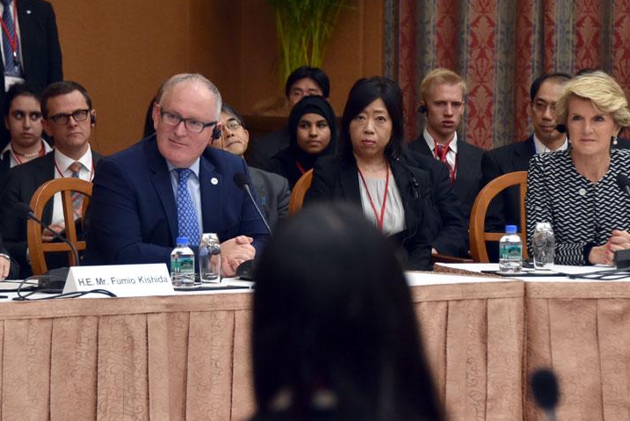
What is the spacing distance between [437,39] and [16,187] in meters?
5.83

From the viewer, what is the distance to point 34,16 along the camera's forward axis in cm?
1187

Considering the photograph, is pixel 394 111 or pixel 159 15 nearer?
pixel 394 111

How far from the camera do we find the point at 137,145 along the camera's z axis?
7.64m

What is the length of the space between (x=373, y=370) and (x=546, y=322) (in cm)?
404

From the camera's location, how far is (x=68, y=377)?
5.83 metres

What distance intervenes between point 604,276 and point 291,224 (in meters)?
4.32

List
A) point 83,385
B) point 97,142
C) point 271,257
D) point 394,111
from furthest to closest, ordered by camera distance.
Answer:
point 97,142 → point 394,111 → point 83,385 → point 271,257

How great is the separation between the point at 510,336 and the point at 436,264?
1.19 metres

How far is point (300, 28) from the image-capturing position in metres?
14.6

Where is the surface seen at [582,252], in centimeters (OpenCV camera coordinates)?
(89, 14, 776)

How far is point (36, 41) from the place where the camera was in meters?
11.8

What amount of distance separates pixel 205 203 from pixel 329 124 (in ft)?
11.8

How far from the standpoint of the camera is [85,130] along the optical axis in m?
10.3

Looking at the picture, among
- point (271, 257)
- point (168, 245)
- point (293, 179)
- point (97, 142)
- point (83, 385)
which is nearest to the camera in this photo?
point (271, 257)

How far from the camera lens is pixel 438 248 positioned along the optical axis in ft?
29.8

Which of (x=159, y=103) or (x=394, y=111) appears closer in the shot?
(x=159, y=103)

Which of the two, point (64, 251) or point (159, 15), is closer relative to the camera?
point (64, 251)

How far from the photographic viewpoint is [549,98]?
10863 millimetres

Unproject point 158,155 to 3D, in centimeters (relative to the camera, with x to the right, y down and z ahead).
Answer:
(-51, -18, 750)

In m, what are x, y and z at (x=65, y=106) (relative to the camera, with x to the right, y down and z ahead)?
(-1.10, -0.46, 10.22)

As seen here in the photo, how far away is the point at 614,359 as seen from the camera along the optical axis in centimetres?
625

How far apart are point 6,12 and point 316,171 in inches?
127
